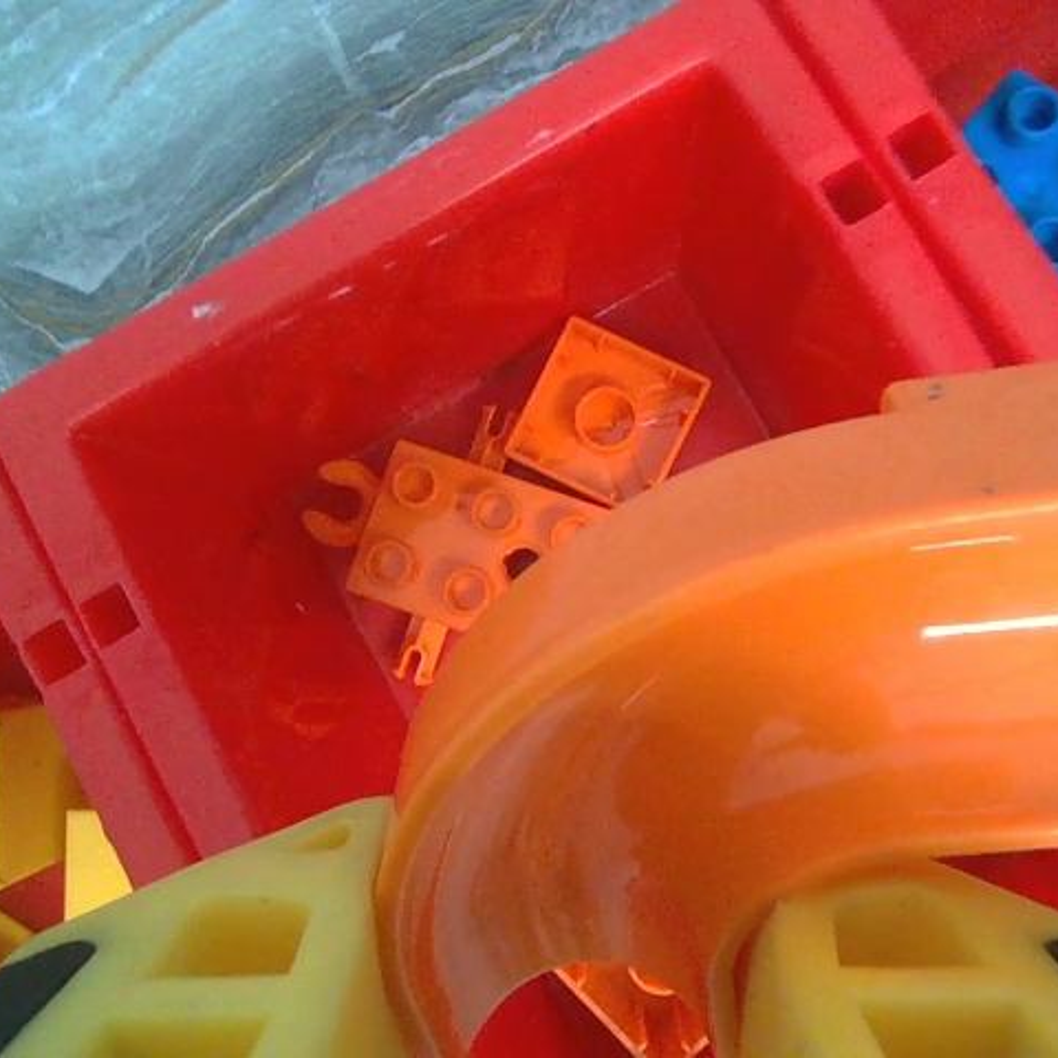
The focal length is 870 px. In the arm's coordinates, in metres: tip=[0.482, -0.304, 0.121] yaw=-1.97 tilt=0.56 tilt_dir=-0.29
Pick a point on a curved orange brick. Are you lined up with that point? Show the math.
Curved orange brick: pixel (812, 662)
Spot straight below the gripper: (562, 855)
Gap right in the image ≈ 0.021 m
Gap up in the image ≈ 0.022 m
Image right, in the arm's axes = (cos(yaw), sin(yaw)) = (cos(-1.97), sin(-1.97)) = (-0.389, -0.921)
Image up, in the arm's axes = (-sin(yaw), cos(yaw)) = (0.921, -0.389)
Move = gap right * image right + gap up * image up = 0.021 * (-0.389, -0.921) + 0.022 * (0.921, -0.389) = (0.012, -0.028) m
New position = tip + move = (0.482, -0.304) + (0.012, -0.028) = (0.494, -0.332) m
Length of the move = sqrt(0.012^2 + (-0.028)^2) = 0.030 m
Lined up (within 0.02 m)? 0.030 >= 0.02, so no
